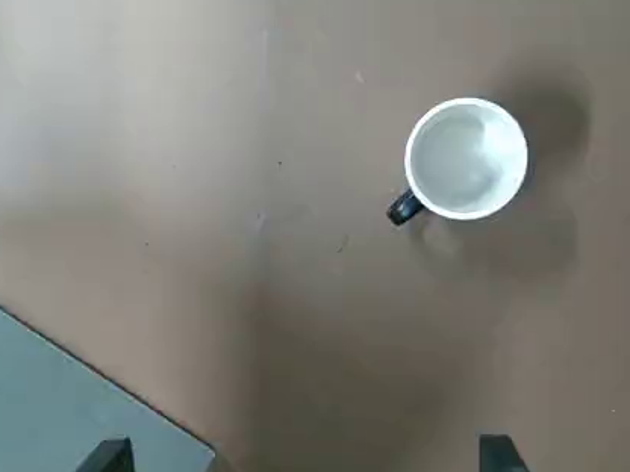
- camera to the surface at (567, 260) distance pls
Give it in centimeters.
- Approx. 53.5 centimeters.
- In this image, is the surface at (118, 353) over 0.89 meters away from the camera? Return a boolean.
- False
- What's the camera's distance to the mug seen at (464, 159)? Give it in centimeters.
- Approx. 53.5 centimeters.
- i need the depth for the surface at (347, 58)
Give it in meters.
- Approx. 0.538 meters.
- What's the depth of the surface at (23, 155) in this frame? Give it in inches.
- Approx. 23.3 inches.
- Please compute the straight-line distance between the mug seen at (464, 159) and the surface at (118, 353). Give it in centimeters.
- Approx. 39.3 centimeters.
